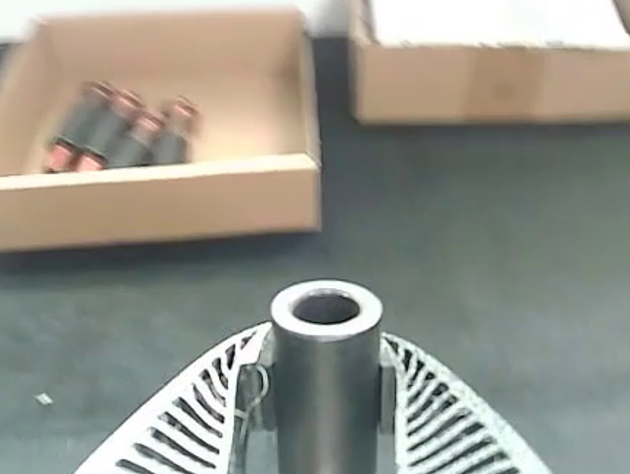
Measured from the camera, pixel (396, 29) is 39 centimetres away.
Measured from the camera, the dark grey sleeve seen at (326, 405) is 12 centimetres away.
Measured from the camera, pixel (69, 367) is 28 centimetres away.
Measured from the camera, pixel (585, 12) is 41 centimetres away.
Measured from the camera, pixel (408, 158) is 37 centimetres away.
